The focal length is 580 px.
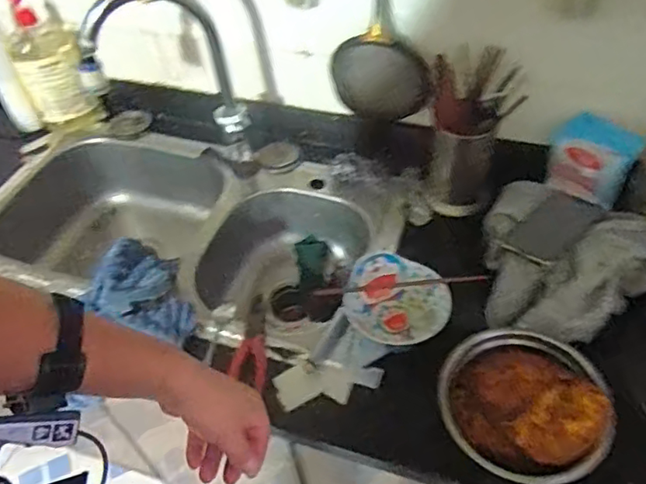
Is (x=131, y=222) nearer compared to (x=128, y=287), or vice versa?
(x=128, y=287)

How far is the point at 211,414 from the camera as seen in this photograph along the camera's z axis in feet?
1.793

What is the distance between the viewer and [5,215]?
1198mm

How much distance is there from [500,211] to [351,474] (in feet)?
2.662

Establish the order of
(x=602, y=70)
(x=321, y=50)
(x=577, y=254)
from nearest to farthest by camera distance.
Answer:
(x=577, y=254)
(x=602, y=70)
(x=321, y=50)

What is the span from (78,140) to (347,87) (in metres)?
0.556

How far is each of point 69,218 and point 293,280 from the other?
0.523m

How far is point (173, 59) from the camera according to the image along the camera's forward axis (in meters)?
1.109

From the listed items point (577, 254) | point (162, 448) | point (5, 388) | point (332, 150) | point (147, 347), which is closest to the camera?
point (5, 388)

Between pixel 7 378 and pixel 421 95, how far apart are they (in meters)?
0.704

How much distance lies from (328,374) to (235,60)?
1.969 feet

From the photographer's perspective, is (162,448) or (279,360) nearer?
(279,360)

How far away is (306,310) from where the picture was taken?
3.623 feet

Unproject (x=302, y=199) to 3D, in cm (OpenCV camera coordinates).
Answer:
(-3.6, -7.6, 103.5)

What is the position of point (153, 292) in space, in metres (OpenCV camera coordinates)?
(-0.240, 0.071, 0.828)

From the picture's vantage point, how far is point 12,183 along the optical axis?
1.142 m

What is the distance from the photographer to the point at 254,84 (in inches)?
42.07

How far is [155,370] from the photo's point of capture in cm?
51.6

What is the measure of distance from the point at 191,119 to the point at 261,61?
0.724 ft

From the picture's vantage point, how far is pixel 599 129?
0.866m

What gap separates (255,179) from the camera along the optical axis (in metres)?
1.031

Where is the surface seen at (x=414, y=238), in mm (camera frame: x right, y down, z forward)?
(152, -6, 957)
